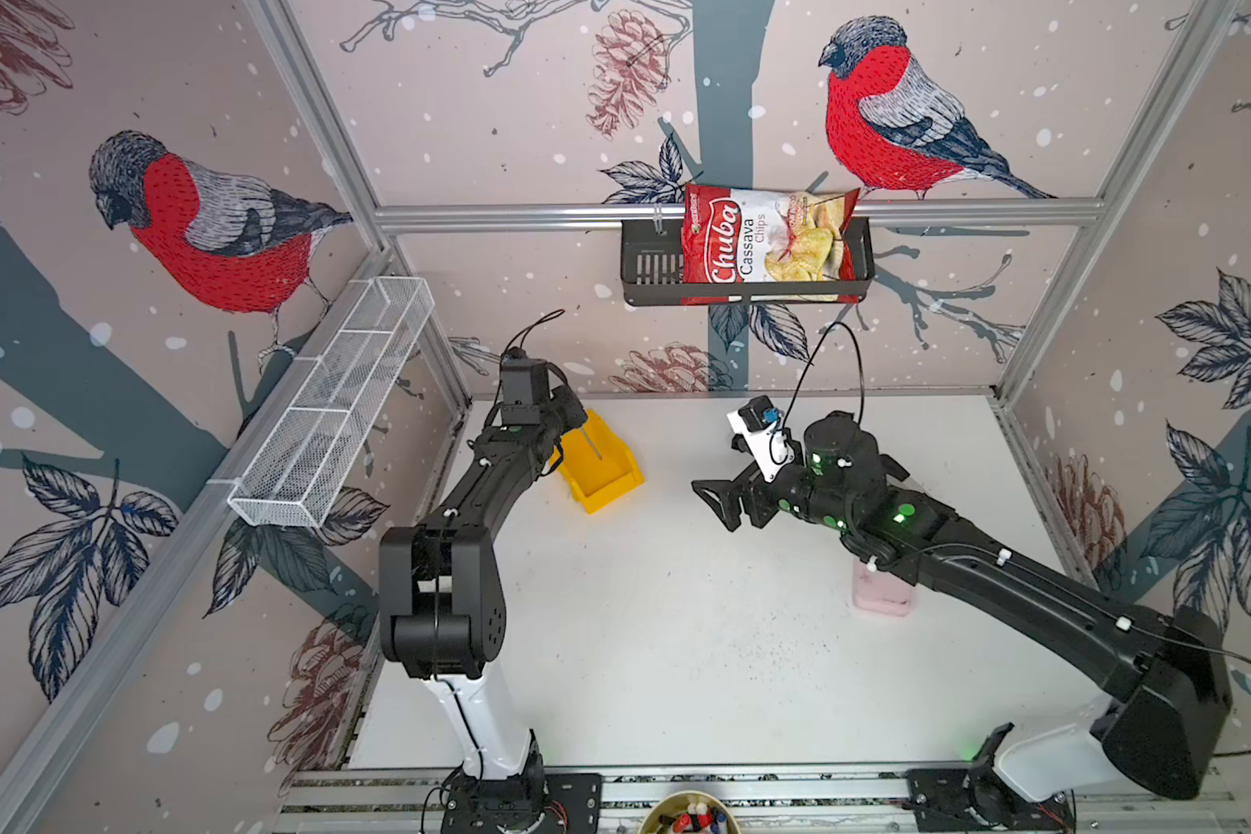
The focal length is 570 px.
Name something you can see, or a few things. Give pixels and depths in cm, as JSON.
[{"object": "red cassava chips bag", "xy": [761, 235], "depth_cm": 88.7}]
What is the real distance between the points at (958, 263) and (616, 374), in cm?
70.6
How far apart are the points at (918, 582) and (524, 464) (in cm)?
44.4
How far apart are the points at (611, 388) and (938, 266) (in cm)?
70.5
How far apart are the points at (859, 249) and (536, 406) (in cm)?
58.0
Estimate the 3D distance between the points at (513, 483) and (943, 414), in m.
0.921
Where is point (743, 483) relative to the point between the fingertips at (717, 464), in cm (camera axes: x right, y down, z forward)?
2.7, 1.7, -9.2
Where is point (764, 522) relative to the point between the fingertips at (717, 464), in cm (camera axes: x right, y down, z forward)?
5.4, 6.5, -6.9
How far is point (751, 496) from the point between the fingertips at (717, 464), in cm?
11.1
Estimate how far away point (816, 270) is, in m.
0.893
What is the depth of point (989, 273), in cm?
106.4
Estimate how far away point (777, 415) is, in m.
0.611
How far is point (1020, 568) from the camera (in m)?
0.494
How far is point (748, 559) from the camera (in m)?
0.985
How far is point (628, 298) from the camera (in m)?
0.938
